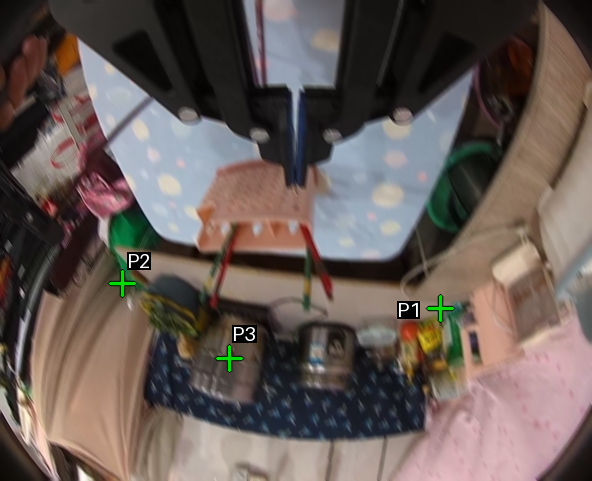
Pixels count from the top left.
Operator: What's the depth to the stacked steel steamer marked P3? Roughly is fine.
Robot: 67 centimeters.
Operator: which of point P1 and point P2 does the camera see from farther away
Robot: Point P2.
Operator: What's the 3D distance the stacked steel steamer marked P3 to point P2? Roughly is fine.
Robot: 95 centimeters.
